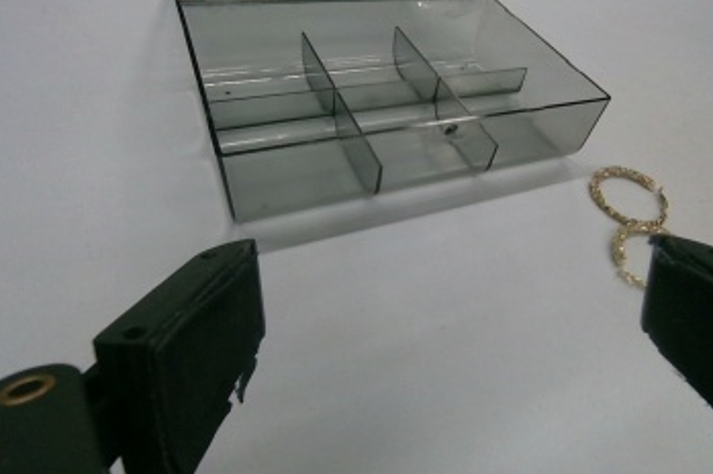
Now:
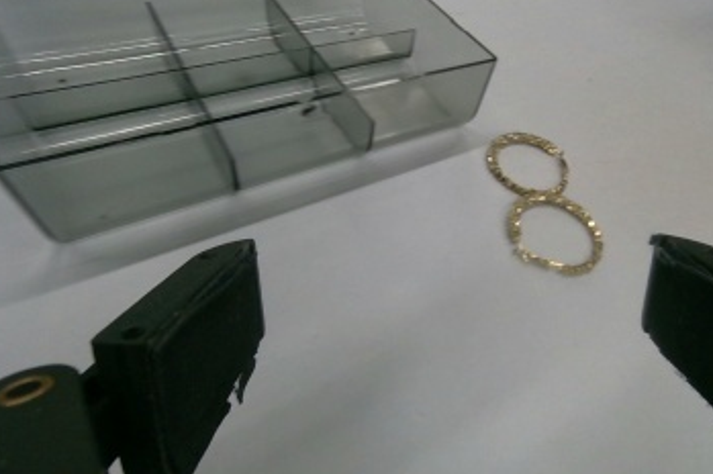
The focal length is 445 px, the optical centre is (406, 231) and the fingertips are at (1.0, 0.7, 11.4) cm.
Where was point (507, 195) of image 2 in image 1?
[609, 222]
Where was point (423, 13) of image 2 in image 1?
[538, 54]
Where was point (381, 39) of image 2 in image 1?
[493, 75]
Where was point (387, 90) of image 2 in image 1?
[502, 120]
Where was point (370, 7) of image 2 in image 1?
[482, 45]
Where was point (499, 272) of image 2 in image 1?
[601, 290]
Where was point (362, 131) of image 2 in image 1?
[482, 153]
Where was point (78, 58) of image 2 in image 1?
[238, 75]
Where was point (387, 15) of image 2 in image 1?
[498, 53]
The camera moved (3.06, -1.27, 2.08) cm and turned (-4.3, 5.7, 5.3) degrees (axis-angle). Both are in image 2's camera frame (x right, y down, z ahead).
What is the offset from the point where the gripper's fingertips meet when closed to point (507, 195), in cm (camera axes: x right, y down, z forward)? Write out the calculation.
Same point in image 1: (609, 222)
Lens distortion: small
Corrected for the turn = (609, 222) rotated by (4.3, -5.7, -5.3) degrees = (556, 173)
Disparity in x = 556 - 507 = 49 px
Pixels from centre = 556 - 406 = 150 px
Depth = (focal length · move right - pixels from centre · move ahead) / disparity = (445 · 3.06 - 150 · 2.08) / 49 = (1361.7 - 312) / 49 = 1049.7 / 49 = 21.4 cm
Right of the camera = (x - centre x) · depth / focal length = (507 - 406) · 21.4 / 445 = 4.9 cm
Down from the camera = (y - centre y) · depth / focal length = (195 - 231) · 21.4 / 445 = -1.7 cm
Offset = (right, down, depth) - fingertips = (4.9, -1.7, 21.4) - (1.0, 0.7, 11.4) = (3.9, -2.4, 10.0) cm
Is that point where the fingertips would close? no
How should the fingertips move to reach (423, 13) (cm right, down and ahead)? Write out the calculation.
Same point in image 1: (538, 54)
Lens distortion: small
Corrected for the turn = (538, 54) rotated by (4.3, -5.7, -5.3) degrees = (476, 9)
Disparity in x = 476 - 423 = 53 px
Pixels from centre = 476 - 406 = 70 px
Depth = (focal length · move right - pixels from centre · move ahead) / disparity = (445 · 3.06 - 70 · 2.08) / 53 = (1361.7 - 145.6) / 53 = 1216.1 / 53 = 22.9 cm
Right of the camera = (x - centre x) · depth / focal length = (423 - 406) · 22.9 / 445 = 0.9 cm
Down from the camera = (y - centre y) · depth / focal length = (13 - 231) · 22.9 / 445 = -11.2 cm
Offset = (right, down, depth) - fingertips = (0.9, -11.2, 22.9) - (1.0, 0.7, 11.4) = (-0.1, -11.9, 11.5) cm
Is that point where the fingertips would close? no
